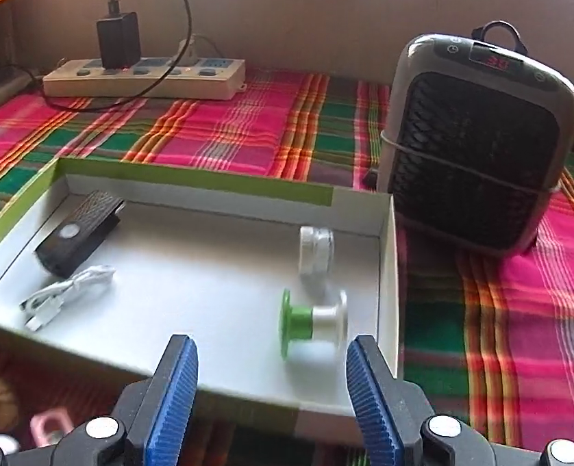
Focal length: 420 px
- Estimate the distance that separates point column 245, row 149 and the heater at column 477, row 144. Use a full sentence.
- Taking depth into account, point column 245, row 149 and the heater at column 477, row 144 are 20.1 centimeters apart.
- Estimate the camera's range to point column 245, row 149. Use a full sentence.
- Judging by eye, point column 245, row 149 is 36.0 centimeters from the camera.
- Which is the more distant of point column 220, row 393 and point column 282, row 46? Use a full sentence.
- Of point column 220, row 393 and point column 282, row 46, the more distant from the viewpoint is point column 282, row 46.
